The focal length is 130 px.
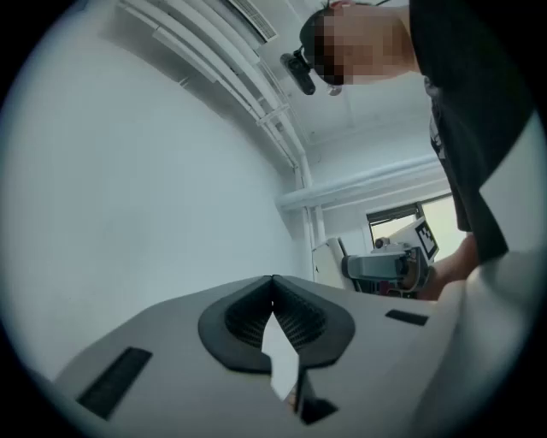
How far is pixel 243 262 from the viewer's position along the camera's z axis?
3.362ft

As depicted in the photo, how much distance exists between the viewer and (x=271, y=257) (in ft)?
4.56

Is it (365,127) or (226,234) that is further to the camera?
(365,127)

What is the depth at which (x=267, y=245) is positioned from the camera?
1.37 m

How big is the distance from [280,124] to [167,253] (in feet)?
6.37

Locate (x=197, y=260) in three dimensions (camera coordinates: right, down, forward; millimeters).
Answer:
(-460, 257, 697)

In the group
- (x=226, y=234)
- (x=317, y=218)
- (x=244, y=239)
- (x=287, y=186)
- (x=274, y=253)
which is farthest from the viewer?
(x=287, y=186)

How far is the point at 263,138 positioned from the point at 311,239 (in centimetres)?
167.0

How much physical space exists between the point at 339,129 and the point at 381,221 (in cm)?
165.0

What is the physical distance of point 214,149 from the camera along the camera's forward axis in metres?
0.96

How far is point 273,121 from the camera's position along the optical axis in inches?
60.80

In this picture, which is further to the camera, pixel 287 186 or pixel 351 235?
pixel 287 186

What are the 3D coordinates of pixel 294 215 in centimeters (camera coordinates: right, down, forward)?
(33.1, -5.0, 204.9)

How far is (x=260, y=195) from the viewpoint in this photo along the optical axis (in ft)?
4.73

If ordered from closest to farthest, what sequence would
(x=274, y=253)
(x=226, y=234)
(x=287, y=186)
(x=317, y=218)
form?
1. (x=226, y=234)
2. (x=274, y=253)
3. (x=317, y=218)
4. (x=287, y=186)

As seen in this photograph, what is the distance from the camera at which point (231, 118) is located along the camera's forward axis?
1.22 m

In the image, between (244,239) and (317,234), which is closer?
(244,239)

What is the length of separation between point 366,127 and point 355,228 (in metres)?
1.77

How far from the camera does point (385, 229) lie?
1.50 m

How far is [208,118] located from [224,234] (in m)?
1.06

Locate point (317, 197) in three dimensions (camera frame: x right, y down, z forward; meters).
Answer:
(0.555, -0.268, 1.578)

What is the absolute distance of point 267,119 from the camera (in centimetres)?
122.4

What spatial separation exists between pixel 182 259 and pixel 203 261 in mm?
141
